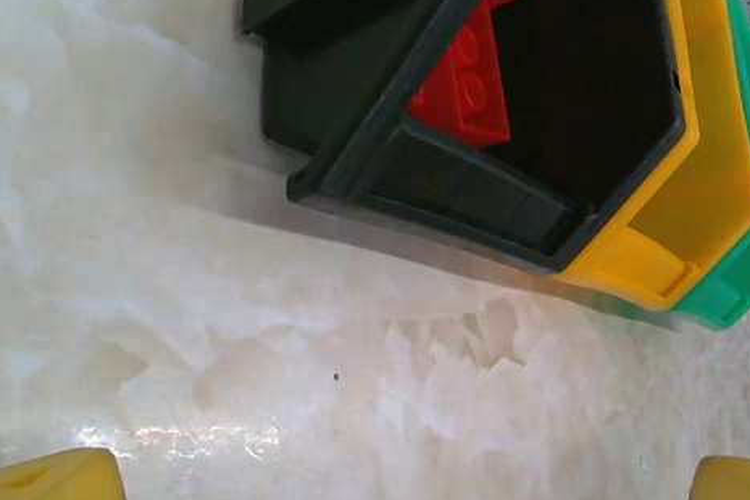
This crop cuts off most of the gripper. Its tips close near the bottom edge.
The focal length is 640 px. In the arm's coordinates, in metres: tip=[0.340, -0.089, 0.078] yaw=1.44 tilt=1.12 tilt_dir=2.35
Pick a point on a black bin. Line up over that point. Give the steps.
Black bin: pixel (381, 170)
Where the gripper would land: (160, 479)
Gap right in the image ≈ 0.021 m
Gap up in the image ≈ 0.068 m
Image right, in the arm's axes = (cos(yaw), sin(yaw)) = (cos(1.44), sin(1.44)) = (0.130, 0.991)
Image up, in the arm's axes = (-sin(yaw), cos(yaw)) = (-0.991, 0.130)
Move = gap right × image right + gap up × image up = 0.021 × (0.130, 0.991) + 0.068 × (-0.991, 0.130) = (-0.065, 0.030) m
Goal = tip + move = (0.340, -0.089) + (-0.065, 0.030) = (0.275, -0.059) m
Length of the move = √((-0.065)² + 0.030²) = 0.072 m
Lined up before moving (within 0.02 m)? 0.072 ≥ 0.02, so no
